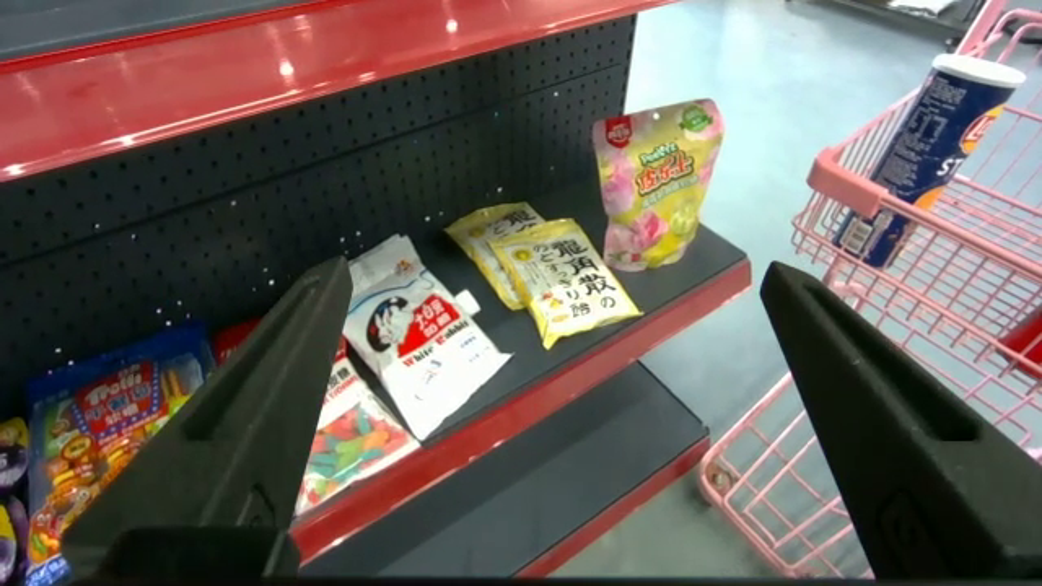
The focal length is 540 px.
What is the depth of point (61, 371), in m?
0.572
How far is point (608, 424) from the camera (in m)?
0.956
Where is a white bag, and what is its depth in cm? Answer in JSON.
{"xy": [420, 332], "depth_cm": 59.6}
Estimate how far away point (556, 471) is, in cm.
90.4
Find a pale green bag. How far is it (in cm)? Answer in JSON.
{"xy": [655, 160], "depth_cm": 64.2}
